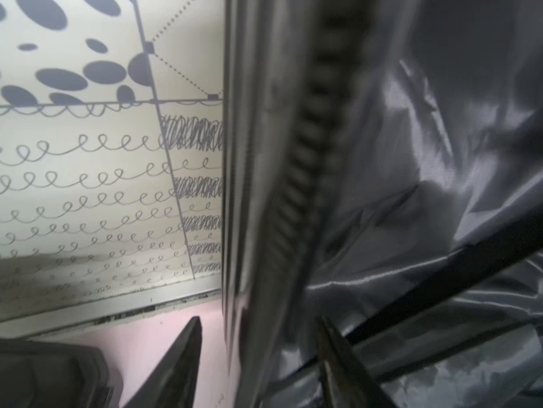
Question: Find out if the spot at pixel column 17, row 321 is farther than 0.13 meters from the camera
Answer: yes

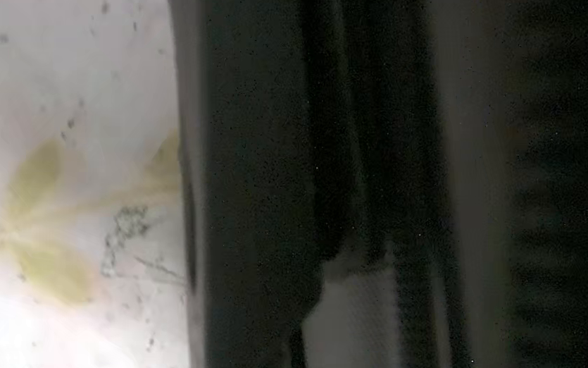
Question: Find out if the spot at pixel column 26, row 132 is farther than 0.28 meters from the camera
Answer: no

